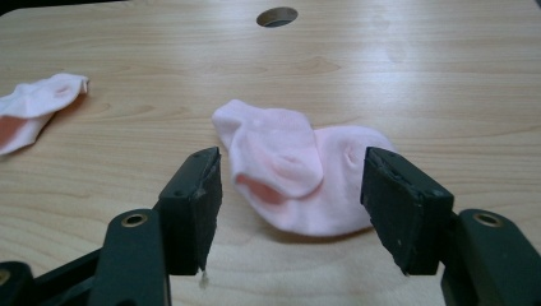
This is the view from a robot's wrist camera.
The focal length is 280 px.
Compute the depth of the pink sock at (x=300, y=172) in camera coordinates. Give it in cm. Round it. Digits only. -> 17
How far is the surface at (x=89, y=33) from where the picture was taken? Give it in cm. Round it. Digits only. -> 39
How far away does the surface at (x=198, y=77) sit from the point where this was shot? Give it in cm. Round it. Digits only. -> 28
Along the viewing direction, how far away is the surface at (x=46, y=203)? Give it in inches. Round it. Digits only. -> 8
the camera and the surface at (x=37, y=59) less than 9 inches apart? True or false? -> false
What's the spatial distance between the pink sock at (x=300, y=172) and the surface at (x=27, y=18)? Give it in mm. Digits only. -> 594
